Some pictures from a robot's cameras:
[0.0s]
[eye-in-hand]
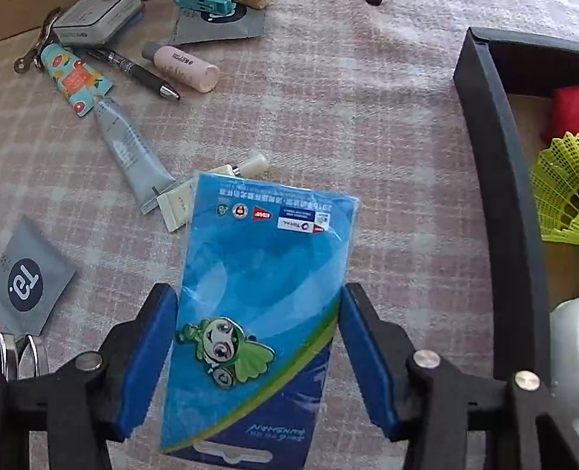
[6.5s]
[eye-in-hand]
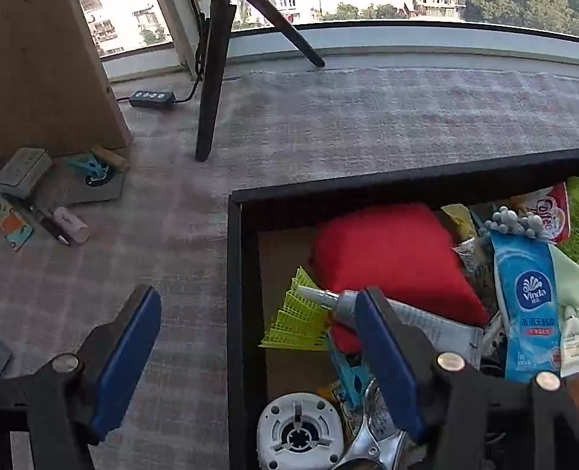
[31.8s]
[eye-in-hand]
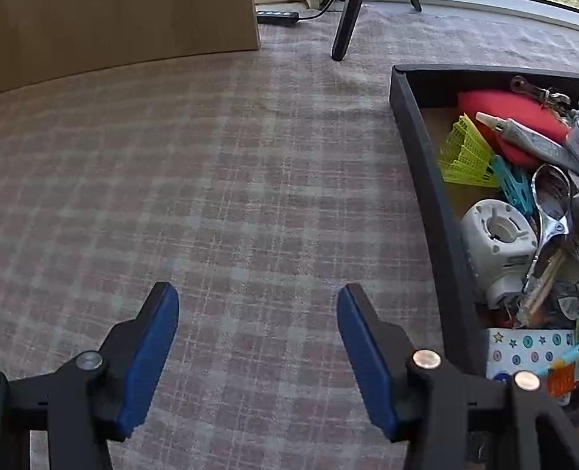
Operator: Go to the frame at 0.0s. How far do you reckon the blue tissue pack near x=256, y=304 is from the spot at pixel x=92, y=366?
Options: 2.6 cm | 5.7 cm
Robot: 5.7 cm
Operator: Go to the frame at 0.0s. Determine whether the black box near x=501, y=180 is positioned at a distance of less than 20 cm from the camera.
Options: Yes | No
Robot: Yes
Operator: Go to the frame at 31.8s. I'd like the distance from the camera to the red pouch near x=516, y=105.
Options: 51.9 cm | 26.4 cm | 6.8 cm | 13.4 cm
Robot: 26.4 cm
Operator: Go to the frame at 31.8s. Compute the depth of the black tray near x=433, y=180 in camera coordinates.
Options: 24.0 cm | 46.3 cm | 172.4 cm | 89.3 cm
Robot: 24.0 cm
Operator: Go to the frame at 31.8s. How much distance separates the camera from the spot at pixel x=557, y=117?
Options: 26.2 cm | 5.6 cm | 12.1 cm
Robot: 26.2 cm
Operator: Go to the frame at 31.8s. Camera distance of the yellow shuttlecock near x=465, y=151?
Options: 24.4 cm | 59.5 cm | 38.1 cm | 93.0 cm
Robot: 24.4 cm
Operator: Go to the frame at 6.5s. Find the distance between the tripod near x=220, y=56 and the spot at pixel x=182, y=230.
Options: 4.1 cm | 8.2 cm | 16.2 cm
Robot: 16.2 cm
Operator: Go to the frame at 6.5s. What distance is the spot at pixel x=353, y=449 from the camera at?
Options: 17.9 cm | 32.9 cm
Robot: 17.9 cm
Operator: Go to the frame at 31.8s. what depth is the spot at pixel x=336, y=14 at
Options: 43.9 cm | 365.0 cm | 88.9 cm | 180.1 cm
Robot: 43.9 cm
